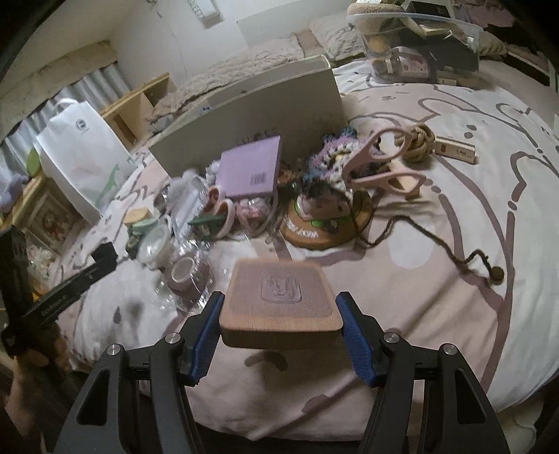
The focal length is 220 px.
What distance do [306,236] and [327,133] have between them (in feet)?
0.495

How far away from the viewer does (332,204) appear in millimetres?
188

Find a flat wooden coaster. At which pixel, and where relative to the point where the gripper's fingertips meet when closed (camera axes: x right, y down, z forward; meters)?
(279, 300), offset (-0.002, -0.006, -0.023)

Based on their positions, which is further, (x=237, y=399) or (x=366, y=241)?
(x=366, y=241)

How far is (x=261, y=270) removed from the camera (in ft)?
0.435

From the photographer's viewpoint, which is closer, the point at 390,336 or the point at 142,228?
the point at 390,336

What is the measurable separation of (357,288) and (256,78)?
0.495 m

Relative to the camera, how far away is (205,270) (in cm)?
20.2

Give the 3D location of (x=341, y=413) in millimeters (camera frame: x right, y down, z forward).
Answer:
(38, 109, 100)

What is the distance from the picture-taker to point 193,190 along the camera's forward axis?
27.6 cm

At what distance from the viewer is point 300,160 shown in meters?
0.281

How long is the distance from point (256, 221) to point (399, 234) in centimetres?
13.9

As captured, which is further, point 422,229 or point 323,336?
point 422,229

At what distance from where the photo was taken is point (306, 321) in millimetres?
93

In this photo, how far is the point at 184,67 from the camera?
97.0 cm

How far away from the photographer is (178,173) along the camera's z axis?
332 millimetres

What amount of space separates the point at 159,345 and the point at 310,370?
99mm

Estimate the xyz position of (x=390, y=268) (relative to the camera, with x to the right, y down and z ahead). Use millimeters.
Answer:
(82, 21, 147)
